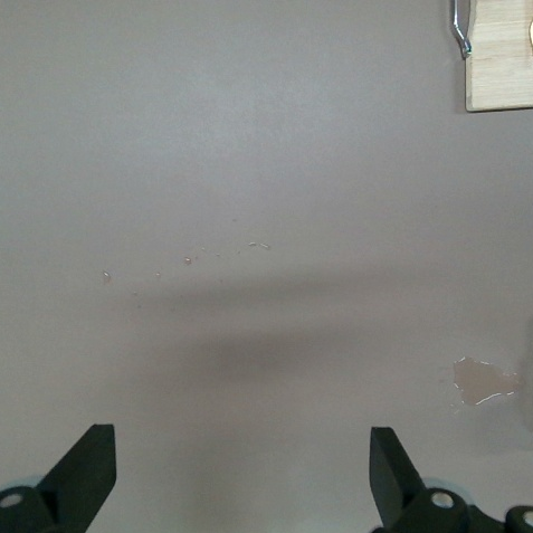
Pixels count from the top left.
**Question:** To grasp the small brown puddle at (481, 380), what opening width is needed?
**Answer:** Looks like 5.7 cm.

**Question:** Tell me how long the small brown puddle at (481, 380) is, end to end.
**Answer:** Somewhere around 8.6 cm.

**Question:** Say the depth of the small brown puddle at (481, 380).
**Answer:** Somewhere near 58.5 cm.

